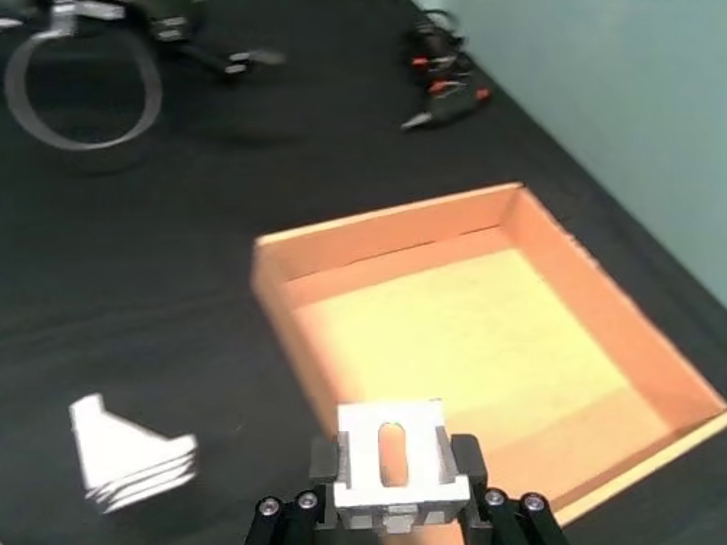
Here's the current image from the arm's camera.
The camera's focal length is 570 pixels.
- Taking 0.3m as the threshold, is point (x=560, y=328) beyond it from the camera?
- Yep
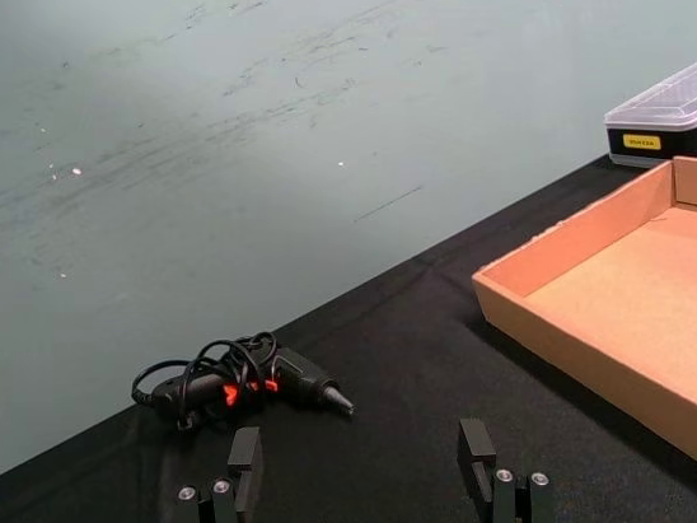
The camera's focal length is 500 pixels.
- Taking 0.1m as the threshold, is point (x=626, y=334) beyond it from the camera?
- Yep
